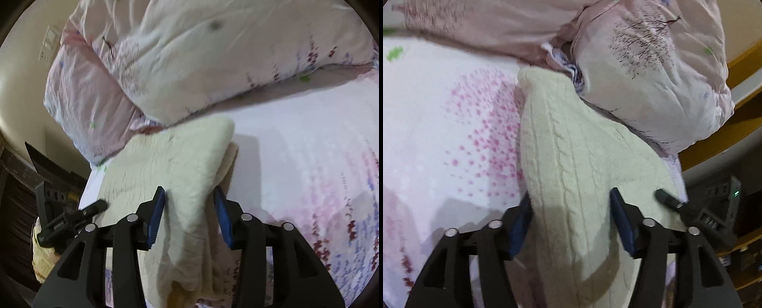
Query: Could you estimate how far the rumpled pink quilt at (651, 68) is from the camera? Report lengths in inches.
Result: 8
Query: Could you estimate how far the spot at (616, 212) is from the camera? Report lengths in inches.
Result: 4
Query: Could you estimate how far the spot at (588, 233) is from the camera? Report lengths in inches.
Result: 3
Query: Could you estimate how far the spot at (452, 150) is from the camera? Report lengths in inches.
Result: 4
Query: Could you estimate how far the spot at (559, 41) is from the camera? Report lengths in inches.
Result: 9
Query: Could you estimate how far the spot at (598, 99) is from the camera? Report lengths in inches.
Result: 10
